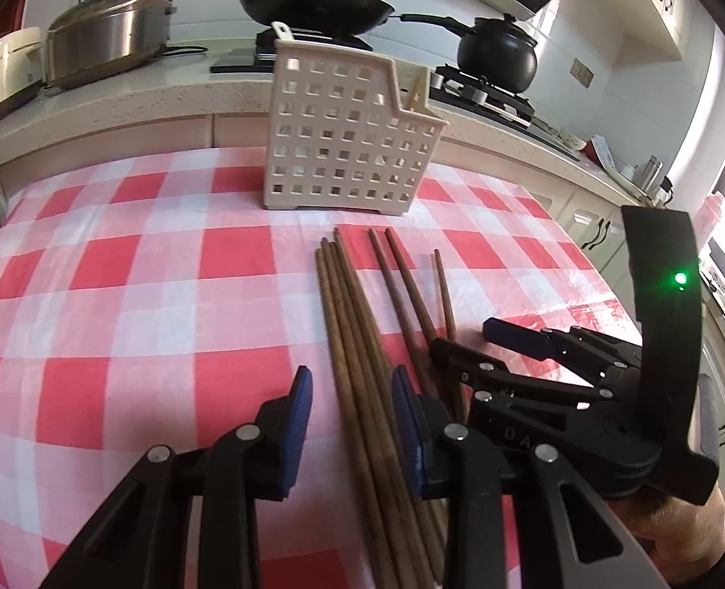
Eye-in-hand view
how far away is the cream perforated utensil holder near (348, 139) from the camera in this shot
Maybe 22.3 centimetres.
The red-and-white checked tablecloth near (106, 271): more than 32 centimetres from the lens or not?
No.
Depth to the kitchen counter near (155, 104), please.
Close to 22.8 centimetres.
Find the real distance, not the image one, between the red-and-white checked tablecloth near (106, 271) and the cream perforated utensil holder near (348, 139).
Estimated: 21.7 centimetres.
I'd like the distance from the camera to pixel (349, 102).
It's roughly 19.6 centimetres from the lens.
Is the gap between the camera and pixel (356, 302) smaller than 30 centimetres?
Yes.
